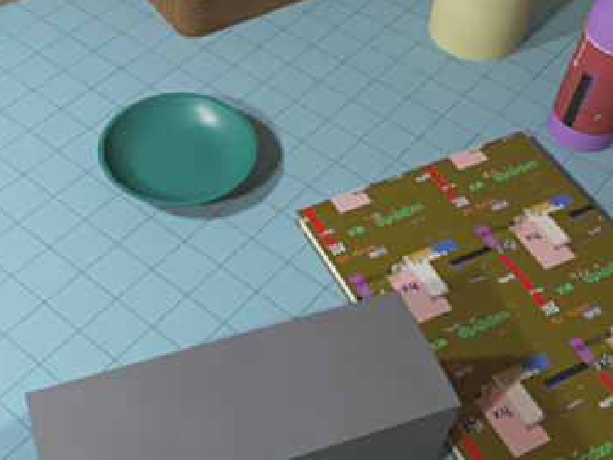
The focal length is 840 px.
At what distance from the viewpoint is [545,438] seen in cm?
40.8

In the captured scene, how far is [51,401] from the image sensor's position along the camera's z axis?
1.080 ft

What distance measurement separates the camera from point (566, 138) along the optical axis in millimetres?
548

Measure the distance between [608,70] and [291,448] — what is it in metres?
0.31

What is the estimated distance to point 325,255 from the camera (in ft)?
1.56

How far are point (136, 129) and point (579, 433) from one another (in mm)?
307

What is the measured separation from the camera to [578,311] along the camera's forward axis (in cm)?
45.7

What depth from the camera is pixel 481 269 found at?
47.1 centimetres

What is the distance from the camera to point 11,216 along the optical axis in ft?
1.58

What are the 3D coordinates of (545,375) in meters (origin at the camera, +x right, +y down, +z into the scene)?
(0.120, 0.074, 0.430)

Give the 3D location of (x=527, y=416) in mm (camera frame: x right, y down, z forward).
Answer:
(107, 91, 414)

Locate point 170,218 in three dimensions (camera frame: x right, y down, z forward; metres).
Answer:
(-0.079, -0.007, 0.489)

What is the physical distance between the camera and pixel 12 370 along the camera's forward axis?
41.7cm

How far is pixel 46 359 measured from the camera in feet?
1.39
